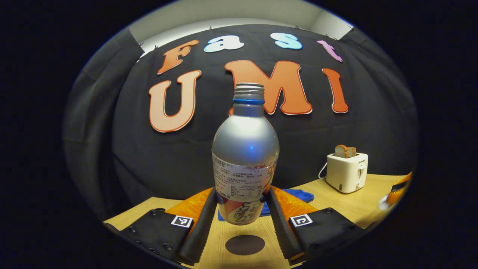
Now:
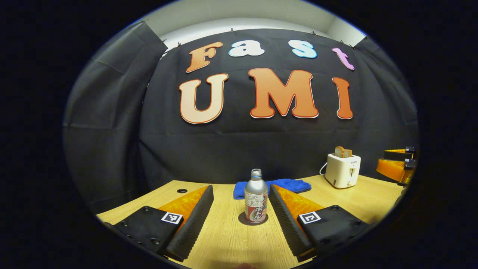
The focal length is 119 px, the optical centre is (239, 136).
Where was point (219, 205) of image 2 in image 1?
hidden
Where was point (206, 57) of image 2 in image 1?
[179, 56]
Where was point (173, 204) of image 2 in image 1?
on the gripper
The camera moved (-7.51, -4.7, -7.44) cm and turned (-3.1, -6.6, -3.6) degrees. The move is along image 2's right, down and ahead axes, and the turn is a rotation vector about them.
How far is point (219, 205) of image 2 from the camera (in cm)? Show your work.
Match in image 1: hidden, so can't triangulate
Depth by eye ≈ 34.2 cm
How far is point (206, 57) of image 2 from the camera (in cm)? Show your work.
Match in image 1: (179, 56)
Lens distortion: too large to triangulate
Depth by eye ≈ 58.2 cm
